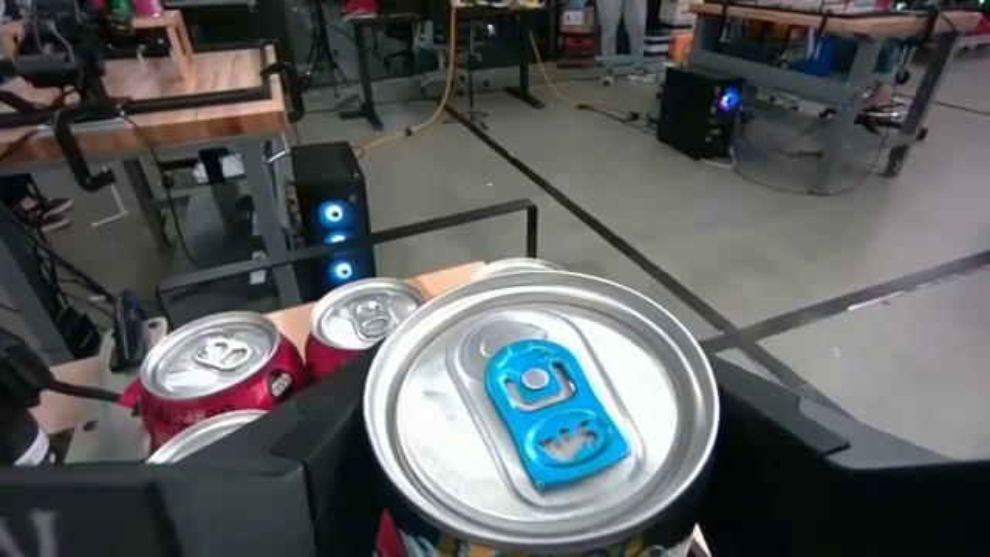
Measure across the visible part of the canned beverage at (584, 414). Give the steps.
True size ≈ 5.2 cm
Endpoints: (364, 414), (716, 414)
Apparent size = 716 − 364 = 352 px
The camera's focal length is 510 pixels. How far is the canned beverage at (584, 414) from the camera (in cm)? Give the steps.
Distance = focal length × true size ÷ apparent size = 510 × 5.2 ÷ 352 = 7.5 cm
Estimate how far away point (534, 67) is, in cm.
470.4
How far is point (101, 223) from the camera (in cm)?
235.9
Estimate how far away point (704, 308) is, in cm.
185.7
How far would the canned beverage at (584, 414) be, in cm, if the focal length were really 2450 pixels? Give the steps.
Distance = focal length × true size ÷ apparent size = 2450 × 5.2 ÷ 352 = 36.2 cm
